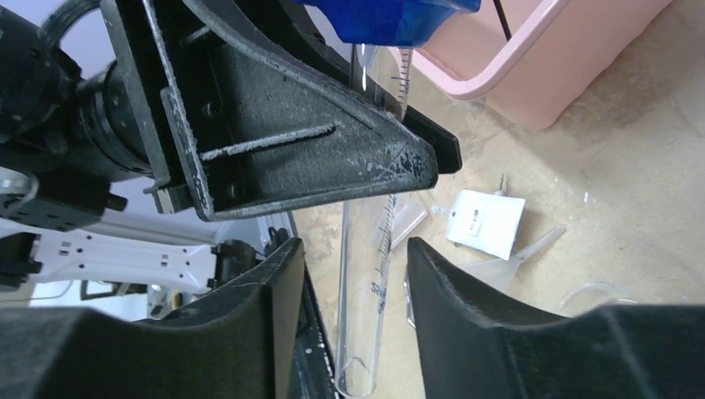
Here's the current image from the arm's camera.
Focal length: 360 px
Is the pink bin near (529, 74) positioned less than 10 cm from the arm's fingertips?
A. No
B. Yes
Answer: A
